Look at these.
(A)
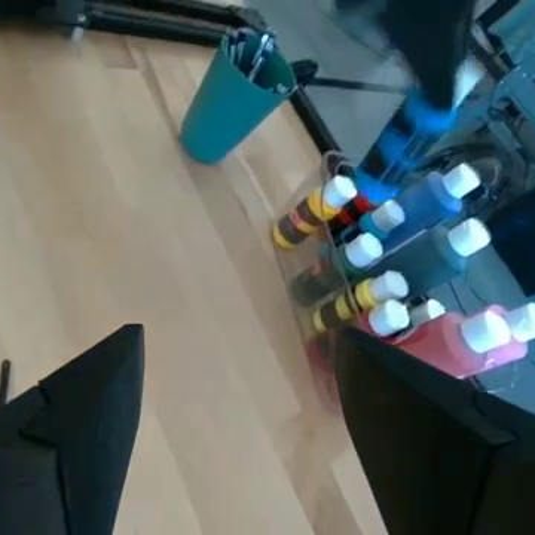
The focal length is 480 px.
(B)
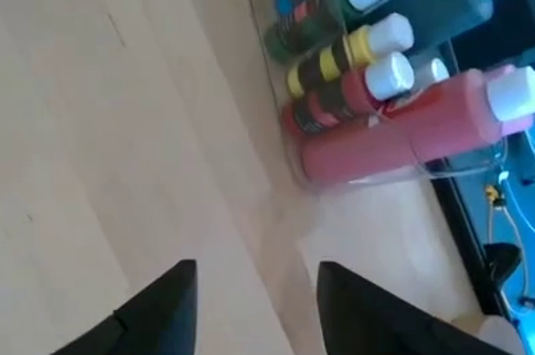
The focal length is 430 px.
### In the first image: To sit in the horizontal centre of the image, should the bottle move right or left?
left

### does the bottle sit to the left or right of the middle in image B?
right

